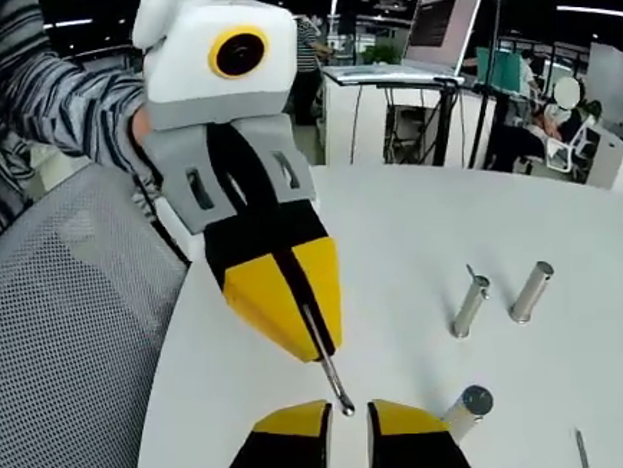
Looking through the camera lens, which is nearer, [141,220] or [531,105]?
[141,220]

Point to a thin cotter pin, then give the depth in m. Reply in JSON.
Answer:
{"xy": [326, 355], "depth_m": 0.112}

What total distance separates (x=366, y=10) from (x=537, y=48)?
2.98m

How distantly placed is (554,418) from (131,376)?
36.9cm

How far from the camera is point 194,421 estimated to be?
7.15 inches

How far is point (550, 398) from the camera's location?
6.53 inches

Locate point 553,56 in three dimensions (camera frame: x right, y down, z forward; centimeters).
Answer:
(401.3, -327.4, 331.0)

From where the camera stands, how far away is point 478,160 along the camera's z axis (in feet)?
6.24

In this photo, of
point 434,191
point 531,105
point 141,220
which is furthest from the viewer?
point 531,105

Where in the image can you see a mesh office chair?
[40, 349]

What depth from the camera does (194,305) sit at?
28.1cm

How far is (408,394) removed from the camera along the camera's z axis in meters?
0.20

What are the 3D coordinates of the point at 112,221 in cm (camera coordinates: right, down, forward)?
(-20.4, -1.8, 26.4)

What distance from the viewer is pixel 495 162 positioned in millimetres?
1909

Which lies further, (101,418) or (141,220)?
(141,220)

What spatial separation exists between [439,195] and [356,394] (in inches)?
13.96

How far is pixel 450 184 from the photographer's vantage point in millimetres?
487

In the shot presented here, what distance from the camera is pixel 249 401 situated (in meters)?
0.20

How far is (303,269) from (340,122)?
6.502 ft
